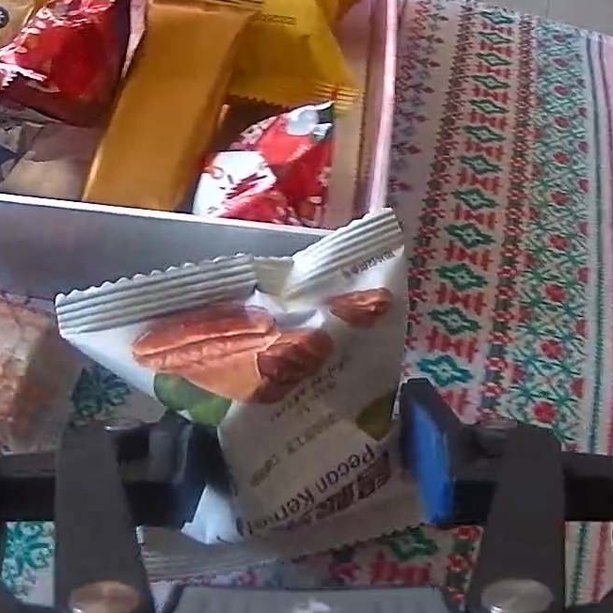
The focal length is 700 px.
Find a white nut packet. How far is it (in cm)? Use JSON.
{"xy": [285, 355], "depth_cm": 11.8}
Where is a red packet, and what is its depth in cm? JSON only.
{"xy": [66, 62], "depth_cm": 19.9}
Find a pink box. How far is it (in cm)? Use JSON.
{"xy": [23, 244], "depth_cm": 18.1}
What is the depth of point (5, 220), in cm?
17.5
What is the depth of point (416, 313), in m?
0.211
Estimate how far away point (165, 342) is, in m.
0.121
